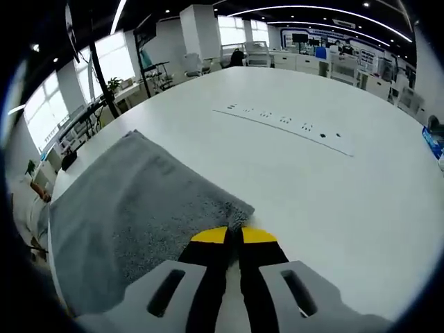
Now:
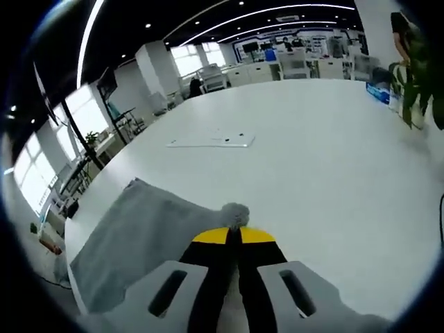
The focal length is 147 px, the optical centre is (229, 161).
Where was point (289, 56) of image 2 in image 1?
[340, 60]
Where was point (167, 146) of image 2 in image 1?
[221, 109]
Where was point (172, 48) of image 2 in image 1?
[219, 16]
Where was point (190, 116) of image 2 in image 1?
[247, 82]
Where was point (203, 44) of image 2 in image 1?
[252, 21]
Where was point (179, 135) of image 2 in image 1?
[238, 100]
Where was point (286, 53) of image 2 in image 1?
[338, 57]
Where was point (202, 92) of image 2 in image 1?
[244, 65]
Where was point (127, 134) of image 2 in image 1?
[154, 87]
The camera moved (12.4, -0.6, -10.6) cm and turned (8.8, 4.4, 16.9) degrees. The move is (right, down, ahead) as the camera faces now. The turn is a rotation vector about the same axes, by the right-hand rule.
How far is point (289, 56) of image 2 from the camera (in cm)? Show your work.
Same point in image 1: (340, 60)
Lens distortion: too large to triangulate
Estimated depth ≈ 175.5 cm
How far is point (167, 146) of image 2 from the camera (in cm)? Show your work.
Same point in image 1: (221, 109)
Lens distortion: too large to triangulate
Estimated depth ≈ 42.5 cm
